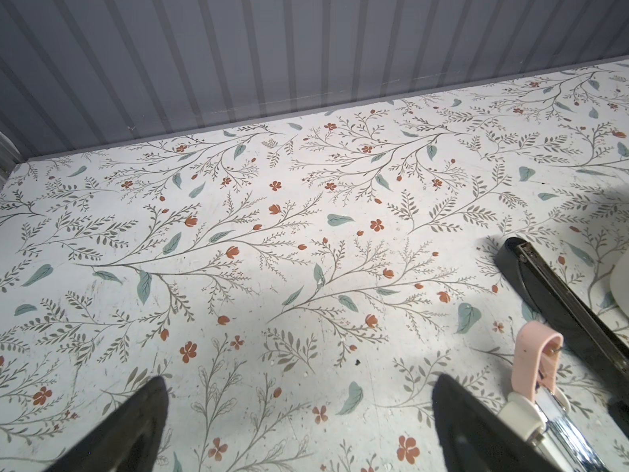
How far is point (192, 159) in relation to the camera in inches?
15.57

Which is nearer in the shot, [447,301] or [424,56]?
[447,301]

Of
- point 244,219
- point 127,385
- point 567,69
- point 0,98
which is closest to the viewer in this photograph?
point 127,385

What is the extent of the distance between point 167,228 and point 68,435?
0.200m

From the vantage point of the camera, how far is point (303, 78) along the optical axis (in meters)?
0.458

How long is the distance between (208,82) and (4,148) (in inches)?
13.52

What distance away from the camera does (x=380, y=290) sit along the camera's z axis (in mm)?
279

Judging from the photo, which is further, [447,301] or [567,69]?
[567,69]

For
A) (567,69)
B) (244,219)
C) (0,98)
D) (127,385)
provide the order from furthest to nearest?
(567,69) > (0,98) > (244,219) > (127,385)

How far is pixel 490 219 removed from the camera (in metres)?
0.329

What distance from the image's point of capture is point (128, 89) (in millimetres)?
402

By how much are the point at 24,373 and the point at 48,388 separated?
3.2 cm

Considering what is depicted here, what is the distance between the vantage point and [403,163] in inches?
15.14

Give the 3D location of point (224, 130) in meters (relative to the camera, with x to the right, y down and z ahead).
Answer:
(-0.149, -0.162, 0.435)

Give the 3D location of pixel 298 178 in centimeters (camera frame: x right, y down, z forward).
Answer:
(-2.2, -7.4, 37.1)

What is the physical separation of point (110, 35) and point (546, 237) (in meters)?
0.593

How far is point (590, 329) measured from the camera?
9.12 inches

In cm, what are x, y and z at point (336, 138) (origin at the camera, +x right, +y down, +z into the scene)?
(3.2, -14.1, 41.9)

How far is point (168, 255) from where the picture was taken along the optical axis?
0.993 feet

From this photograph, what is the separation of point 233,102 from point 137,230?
0.861ft

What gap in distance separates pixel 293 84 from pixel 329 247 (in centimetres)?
30.1

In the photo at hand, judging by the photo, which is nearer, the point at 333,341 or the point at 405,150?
the point at 333,341

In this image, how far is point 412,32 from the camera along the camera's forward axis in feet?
1.463
